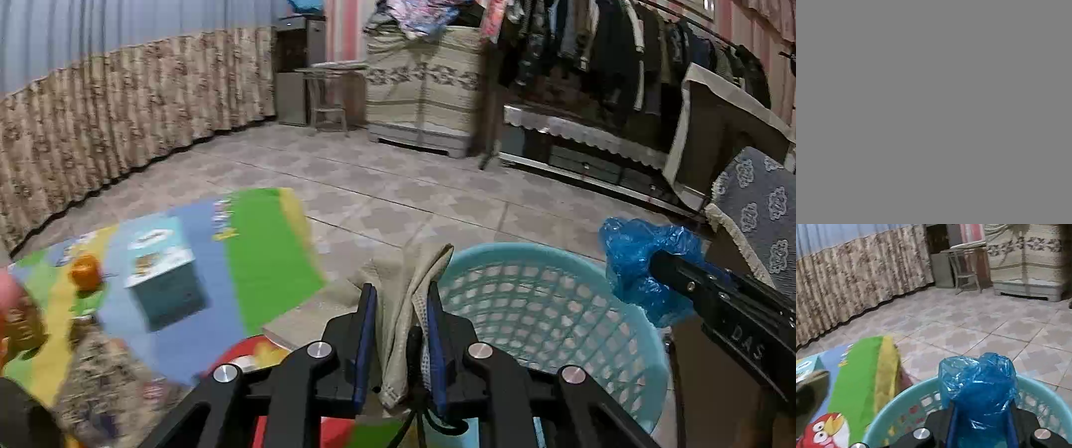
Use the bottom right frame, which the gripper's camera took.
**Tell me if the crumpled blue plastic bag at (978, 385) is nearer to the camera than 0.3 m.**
Yes

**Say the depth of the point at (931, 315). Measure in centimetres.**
Roughly 204.0 cm

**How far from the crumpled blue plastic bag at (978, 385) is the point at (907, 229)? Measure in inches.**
Roughly 117.7 in

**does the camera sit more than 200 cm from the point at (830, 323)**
Yes

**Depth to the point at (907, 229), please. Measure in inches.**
Roughly 104.9 in

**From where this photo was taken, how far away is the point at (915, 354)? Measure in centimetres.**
Roughly 143.0 cm

